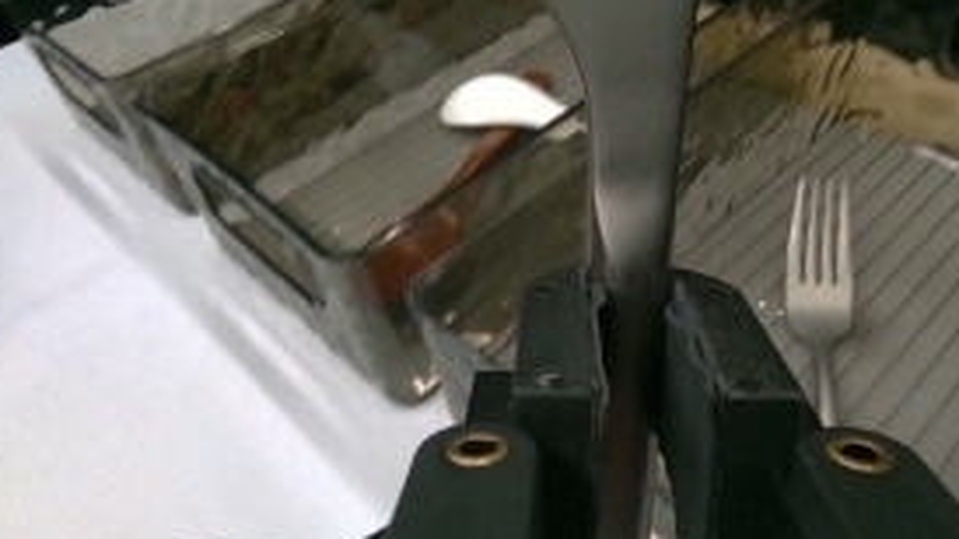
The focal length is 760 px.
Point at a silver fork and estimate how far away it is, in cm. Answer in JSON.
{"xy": [820, 264], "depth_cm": 29.5}
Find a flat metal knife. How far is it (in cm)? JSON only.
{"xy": [621, 47], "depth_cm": 8.8}
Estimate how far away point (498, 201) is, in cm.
25.1
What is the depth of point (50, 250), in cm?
36.5
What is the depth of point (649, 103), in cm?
9.0
